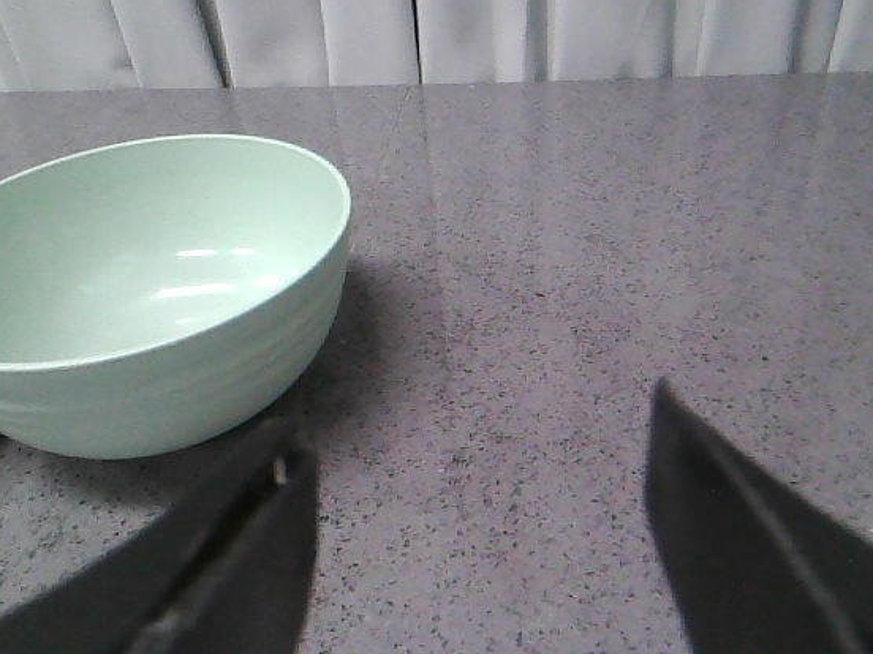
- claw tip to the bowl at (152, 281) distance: 37.3 cm.
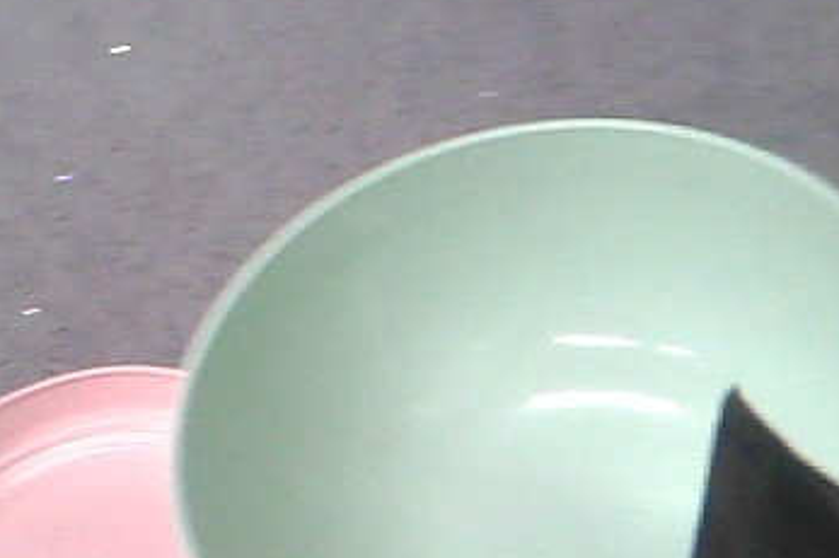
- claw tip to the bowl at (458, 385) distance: 29.4 cm.
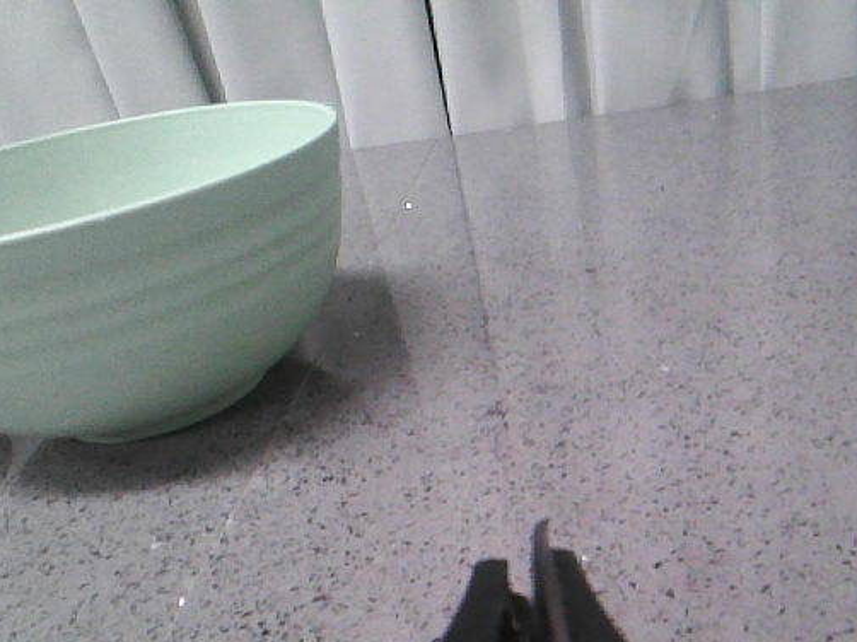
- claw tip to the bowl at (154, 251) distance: 19.2 cm.
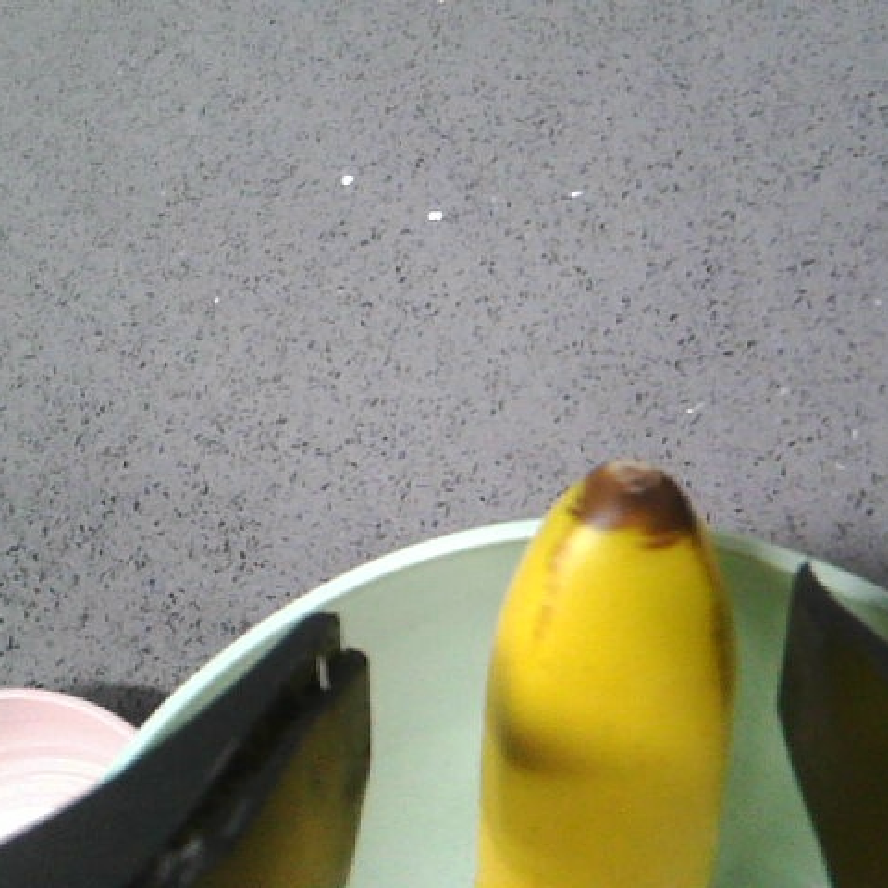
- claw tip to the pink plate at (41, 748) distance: 22.1 cm.
